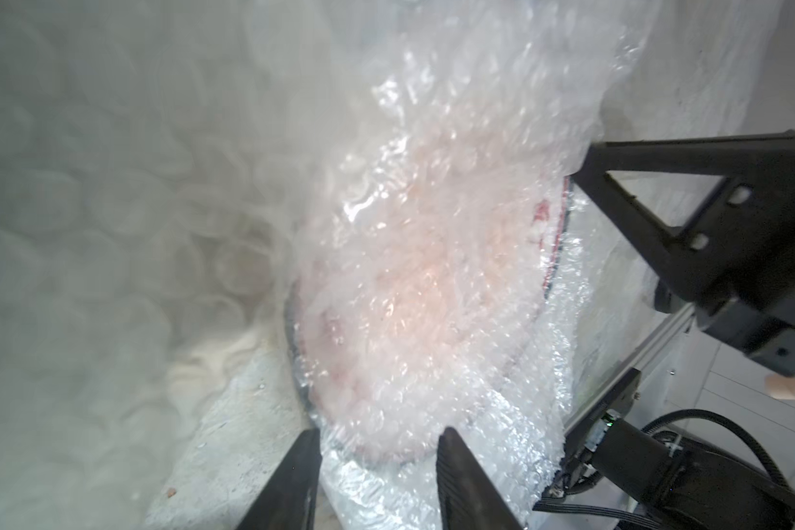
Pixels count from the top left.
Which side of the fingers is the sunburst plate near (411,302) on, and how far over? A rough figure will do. 1 cm right
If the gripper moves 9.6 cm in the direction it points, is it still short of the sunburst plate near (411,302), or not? no
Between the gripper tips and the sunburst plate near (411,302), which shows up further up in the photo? the sunburst plate near (411,302)
